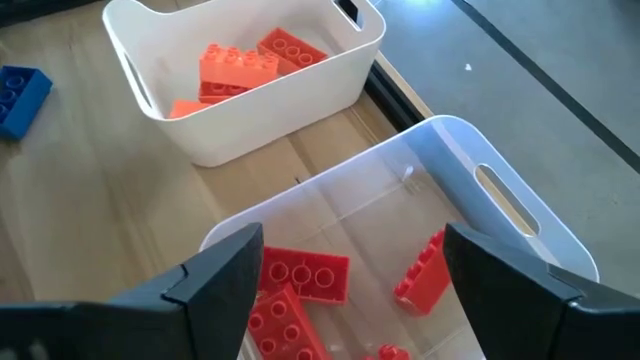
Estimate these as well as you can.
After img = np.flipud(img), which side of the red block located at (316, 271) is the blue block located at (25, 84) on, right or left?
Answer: left
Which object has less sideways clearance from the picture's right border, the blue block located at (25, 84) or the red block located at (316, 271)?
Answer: the red block
